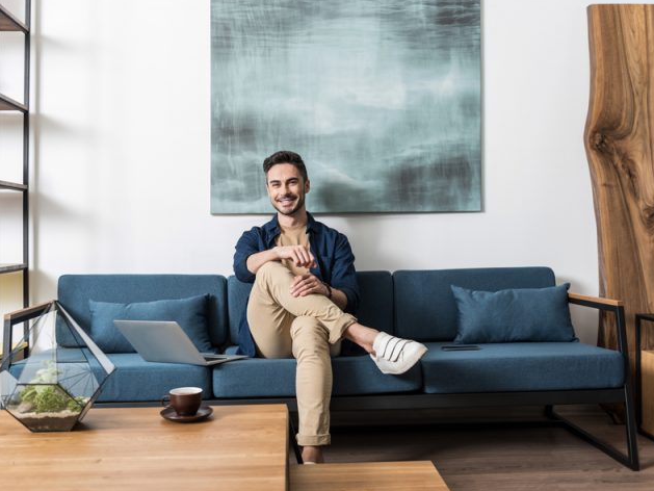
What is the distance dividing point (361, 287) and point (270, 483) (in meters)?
1.90

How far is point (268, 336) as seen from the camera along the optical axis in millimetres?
2711

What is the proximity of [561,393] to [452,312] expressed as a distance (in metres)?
0.67

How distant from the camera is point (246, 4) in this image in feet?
11.2

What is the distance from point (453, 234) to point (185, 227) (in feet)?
4.57

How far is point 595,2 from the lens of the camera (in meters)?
3.60

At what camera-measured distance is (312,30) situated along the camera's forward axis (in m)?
3.44

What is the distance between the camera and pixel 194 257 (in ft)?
11.3

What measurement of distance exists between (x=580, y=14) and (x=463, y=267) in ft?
4.84

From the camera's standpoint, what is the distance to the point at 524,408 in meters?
3.55

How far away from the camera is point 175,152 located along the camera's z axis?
135 inches

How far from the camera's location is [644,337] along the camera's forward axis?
11.3ft

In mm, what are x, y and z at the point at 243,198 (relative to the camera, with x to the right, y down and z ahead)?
(-425, -242, 3420)

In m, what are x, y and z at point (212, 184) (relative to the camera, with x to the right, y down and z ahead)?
(-0.58, -0.31, 3.41)

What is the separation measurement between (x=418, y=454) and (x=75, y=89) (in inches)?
95.3

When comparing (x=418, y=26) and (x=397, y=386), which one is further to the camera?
(x=418, y=26)

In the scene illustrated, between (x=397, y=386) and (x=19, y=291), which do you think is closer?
(x=397, y=386)

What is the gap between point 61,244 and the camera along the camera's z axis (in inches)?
133

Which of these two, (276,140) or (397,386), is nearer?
(397,386)

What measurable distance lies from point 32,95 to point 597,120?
289cm

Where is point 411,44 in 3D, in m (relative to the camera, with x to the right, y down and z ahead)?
(0.43, -1.04, 3.49)
